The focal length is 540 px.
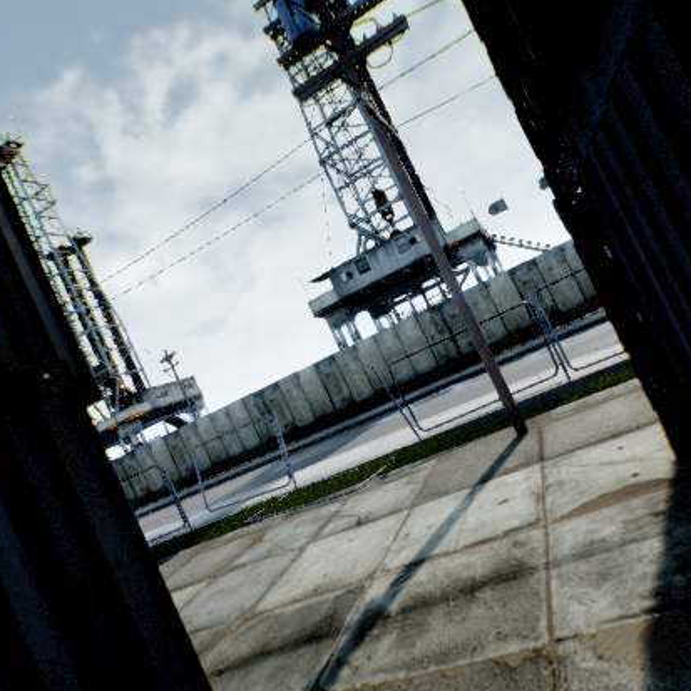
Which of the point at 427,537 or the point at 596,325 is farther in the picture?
the point at 596,325

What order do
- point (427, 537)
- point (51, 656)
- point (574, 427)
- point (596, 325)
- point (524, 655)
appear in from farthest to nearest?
1. point (596, 325)
2. point (574, 427)
3. point (427, 537)
4. point (524, 655)
5. point (51, 656)

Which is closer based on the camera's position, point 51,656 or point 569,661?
point 51,656

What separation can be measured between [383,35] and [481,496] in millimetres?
7790

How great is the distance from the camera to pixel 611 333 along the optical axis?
56.2 feet

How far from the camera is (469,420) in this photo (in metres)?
12.7

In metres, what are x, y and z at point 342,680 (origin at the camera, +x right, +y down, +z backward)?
(-0.02, 2.76, -4.41)

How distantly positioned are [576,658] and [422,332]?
23.4 meters

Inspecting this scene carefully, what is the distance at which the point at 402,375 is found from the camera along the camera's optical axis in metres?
27.1

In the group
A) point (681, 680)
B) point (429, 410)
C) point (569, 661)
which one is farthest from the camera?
point (429, 410)

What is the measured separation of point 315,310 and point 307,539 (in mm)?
23730

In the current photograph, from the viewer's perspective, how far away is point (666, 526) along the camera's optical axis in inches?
173

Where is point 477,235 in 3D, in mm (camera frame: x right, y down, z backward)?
(7429, -6161, -29792)

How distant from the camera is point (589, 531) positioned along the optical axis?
4911mm

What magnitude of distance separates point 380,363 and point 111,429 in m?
28.0

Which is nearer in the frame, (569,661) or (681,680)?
(681,680)

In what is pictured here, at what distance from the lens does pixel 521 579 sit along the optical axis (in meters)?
4.64

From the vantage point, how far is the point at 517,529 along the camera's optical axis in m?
5.66

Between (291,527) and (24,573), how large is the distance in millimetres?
8338

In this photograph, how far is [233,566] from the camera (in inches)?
377

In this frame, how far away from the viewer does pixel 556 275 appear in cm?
2418

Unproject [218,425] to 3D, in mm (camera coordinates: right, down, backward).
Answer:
(-7297, 4651, -31070)

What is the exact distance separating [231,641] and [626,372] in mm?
8268
